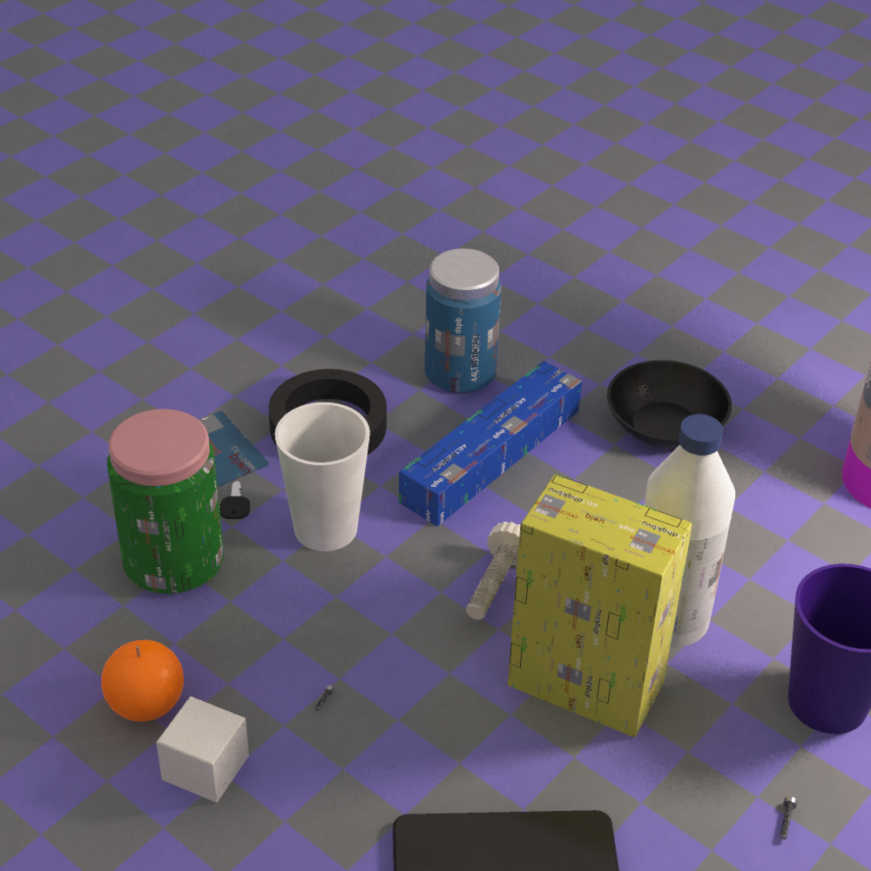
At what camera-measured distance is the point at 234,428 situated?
142.3 cm

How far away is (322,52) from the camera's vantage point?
76.46 inches

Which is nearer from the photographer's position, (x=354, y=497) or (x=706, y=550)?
(x=706, y=550)

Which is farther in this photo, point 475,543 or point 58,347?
point 58,347

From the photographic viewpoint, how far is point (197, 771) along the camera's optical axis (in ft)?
3.639

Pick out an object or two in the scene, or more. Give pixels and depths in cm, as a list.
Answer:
- bolt (497, 567): 126.7 cm

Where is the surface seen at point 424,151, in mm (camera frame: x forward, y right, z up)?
(1778, -12, 318)

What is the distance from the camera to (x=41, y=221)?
5.443ft

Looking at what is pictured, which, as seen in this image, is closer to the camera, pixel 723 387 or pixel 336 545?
pixel 336 545

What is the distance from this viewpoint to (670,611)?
113.4 centimetres

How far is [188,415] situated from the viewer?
1.232m

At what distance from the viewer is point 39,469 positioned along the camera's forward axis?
1.379 metres

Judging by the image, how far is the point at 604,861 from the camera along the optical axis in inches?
42.79

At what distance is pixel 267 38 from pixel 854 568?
1.119 metres

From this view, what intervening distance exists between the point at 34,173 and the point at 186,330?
33.5cm

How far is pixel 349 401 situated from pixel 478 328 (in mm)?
139

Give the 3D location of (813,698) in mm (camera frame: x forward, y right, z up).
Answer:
(1161, 275, -192)

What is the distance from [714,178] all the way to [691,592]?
2.254ft
